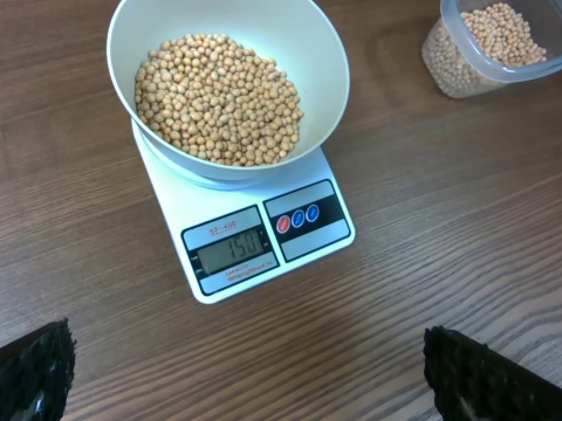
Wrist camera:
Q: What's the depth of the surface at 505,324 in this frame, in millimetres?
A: 378 millimetres
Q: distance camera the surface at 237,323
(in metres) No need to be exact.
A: 0.31 metres
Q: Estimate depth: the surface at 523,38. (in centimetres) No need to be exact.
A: 45 centimetres
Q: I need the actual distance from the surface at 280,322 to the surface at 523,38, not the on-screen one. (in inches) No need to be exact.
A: 17 inches
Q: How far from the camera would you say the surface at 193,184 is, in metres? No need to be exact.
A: 0.30 metres
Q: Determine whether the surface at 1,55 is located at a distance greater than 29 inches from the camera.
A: no
